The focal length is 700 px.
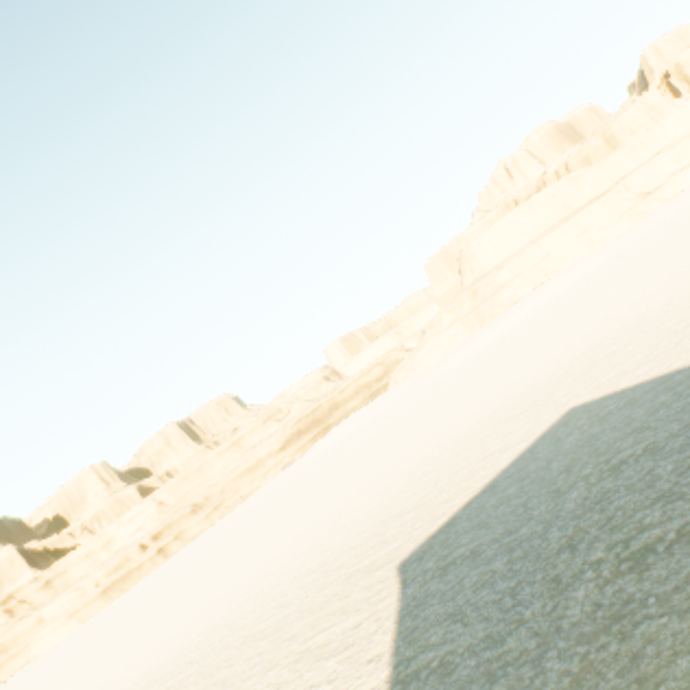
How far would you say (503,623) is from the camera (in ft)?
33.0

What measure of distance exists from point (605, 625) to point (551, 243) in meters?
75.2

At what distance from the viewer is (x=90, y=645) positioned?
4939 centimetres

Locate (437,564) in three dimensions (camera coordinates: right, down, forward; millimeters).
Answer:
(1822, 4327, 14416)

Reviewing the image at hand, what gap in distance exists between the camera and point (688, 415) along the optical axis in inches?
499

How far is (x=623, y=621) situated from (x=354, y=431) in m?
67.7

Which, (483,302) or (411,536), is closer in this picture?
(411,536)

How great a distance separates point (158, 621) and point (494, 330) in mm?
39667

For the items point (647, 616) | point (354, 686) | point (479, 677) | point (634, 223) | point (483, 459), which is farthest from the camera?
point (634, 223)

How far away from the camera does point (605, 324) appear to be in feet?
94.1

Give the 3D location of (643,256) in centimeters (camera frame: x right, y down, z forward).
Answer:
(1851, -566, 4398)

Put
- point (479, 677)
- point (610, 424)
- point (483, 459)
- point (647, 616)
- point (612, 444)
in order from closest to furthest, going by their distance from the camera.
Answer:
point (647, 616) → point (479, 677) → point (612, 444) → point (610, 424) → point (483, 459)

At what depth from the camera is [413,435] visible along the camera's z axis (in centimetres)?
3712

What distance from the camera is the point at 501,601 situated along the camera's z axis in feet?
35.3

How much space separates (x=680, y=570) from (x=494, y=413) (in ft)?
60.3

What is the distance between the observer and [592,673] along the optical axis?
7607mm

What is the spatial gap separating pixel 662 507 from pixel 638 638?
113 inches

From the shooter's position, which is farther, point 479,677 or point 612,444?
point 612,444

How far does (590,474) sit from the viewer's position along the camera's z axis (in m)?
13.3

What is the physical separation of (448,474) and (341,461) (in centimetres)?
3031

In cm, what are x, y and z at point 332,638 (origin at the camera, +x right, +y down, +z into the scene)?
(-27, 583, 1451)

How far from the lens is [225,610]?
1023 inches

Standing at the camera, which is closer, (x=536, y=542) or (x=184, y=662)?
(x=536, y=542)
